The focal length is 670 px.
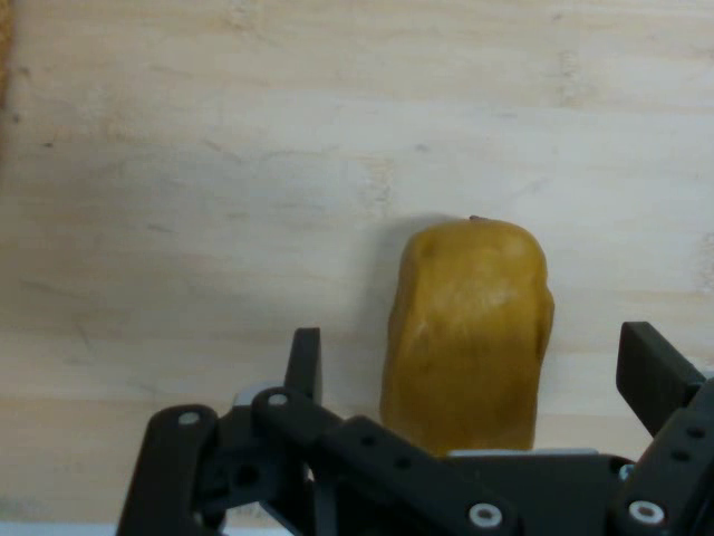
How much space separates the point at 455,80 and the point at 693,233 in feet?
0.37

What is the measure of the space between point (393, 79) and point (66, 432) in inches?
7.28

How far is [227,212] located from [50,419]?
10.1cm

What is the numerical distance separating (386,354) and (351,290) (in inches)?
1.42

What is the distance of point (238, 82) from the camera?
269mm

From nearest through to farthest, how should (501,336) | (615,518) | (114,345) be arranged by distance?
(615,518) < (501,336) < (114,345)

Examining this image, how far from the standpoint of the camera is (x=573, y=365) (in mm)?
265

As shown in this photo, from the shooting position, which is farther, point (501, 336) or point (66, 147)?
point (66, 147)

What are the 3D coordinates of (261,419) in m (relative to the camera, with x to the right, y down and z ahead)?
(-0.019, 0.030, 0.133)

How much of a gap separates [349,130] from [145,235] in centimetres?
9.0

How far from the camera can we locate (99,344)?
25.6cm

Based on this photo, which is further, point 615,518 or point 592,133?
point 592,133

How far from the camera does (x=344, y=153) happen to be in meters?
0.27

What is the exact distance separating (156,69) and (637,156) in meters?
0.20

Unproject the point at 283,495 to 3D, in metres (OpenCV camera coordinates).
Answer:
(-0.015, 0.046, 0.136)

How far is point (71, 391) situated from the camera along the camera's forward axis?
25.4 cm

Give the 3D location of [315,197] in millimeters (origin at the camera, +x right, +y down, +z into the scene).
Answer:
(-17, -28, 266)

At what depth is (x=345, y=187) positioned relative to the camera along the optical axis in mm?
267

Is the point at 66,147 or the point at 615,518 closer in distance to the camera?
the point at 615,518

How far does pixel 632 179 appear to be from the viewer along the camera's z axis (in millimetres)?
273

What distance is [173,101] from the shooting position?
0.27 meters

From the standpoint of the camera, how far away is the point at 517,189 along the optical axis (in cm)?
27.0

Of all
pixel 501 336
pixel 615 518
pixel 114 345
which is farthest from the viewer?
pixel 114 345
